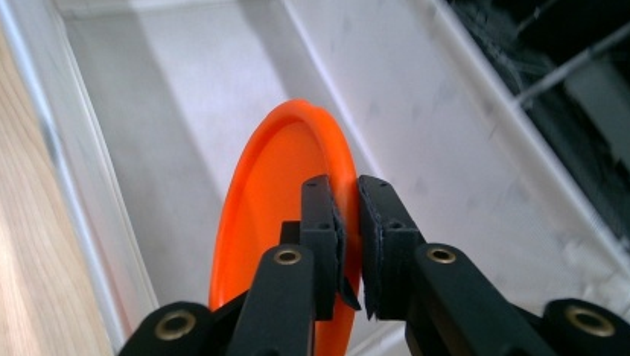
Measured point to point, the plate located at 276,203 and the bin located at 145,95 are 23.5 centimeters apart.
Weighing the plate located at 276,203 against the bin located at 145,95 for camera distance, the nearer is the plate.
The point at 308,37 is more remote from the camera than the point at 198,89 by 6.4 centimeters.
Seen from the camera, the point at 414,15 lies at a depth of 28.6 centimeters.
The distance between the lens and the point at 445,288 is 6.2 centimeters.
